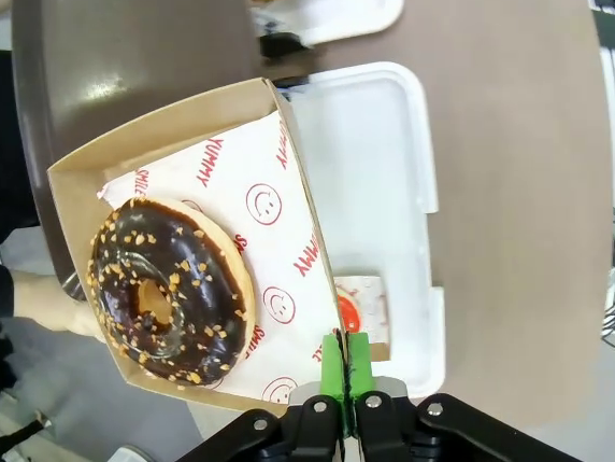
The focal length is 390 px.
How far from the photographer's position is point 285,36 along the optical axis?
0.394 metres

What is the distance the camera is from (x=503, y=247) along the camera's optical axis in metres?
0.453

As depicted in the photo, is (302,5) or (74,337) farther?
(74,337)

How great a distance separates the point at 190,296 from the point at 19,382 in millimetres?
4136

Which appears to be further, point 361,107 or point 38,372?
point 38,372

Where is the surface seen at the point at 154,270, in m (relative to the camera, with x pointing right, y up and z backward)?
(-0.065, -0.017, -0.158)

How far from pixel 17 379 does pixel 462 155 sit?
4158mm

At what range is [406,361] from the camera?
20.81 inches

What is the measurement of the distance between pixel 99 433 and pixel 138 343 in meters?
3.271

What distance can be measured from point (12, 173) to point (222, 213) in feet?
1.719

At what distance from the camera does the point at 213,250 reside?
15.5 cm

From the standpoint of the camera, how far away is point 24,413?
310.9 cm

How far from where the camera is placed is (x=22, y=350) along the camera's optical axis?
260.9 cm

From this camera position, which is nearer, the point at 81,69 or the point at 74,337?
the point at 81,69

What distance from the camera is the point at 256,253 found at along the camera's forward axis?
0.556ft

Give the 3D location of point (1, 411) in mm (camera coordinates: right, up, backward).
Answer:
(-3897, -2239, -3446)

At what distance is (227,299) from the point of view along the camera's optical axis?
155 mm
